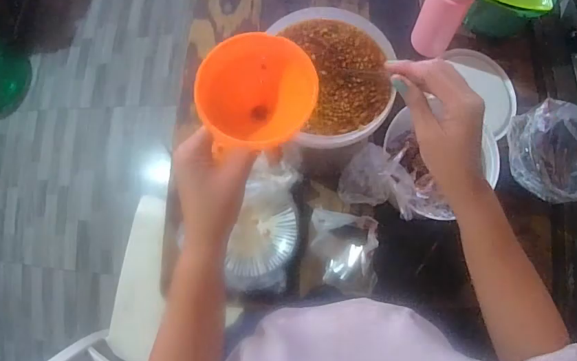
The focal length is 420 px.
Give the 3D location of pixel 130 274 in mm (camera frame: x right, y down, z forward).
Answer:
(-370, 222, 927)

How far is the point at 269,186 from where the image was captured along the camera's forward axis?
620 millimetres

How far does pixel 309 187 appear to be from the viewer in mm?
642

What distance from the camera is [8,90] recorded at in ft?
4.509

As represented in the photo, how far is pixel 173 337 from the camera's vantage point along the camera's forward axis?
1.103 ft

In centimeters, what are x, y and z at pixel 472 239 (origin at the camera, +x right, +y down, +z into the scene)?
(16.0, 5.3, 34.3)

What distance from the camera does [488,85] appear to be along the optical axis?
2.178 ft

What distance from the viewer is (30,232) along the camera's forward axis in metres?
1.323

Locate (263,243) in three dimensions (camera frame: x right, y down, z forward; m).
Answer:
(-0.036, 0.093, 0.618)

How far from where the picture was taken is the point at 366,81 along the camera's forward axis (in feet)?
1.525

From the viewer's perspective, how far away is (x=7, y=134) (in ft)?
4.609

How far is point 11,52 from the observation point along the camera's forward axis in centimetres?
136.8
